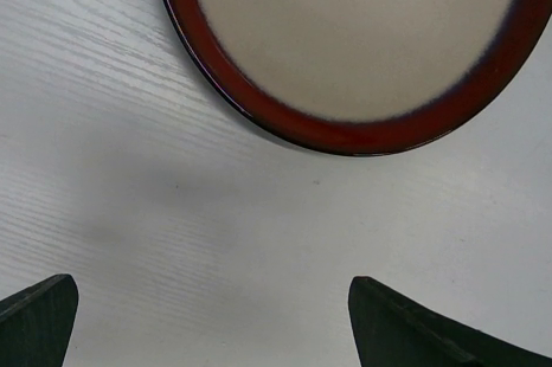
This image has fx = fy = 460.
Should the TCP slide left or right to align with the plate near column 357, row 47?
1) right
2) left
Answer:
1) right
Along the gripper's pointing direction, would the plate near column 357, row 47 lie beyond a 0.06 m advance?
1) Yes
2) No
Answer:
1) Yes
